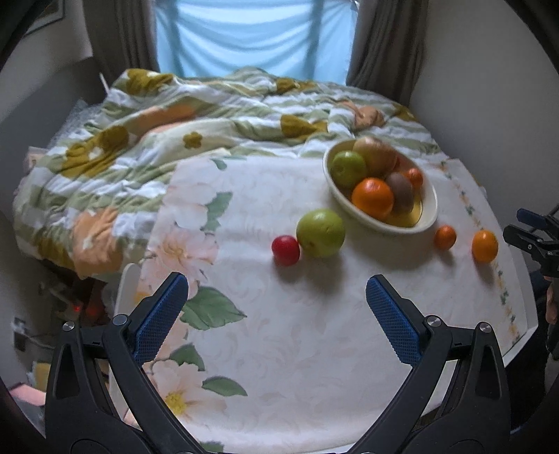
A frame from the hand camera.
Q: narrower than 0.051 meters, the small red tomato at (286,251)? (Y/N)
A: Y
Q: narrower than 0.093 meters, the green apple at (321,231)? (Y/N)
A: Y
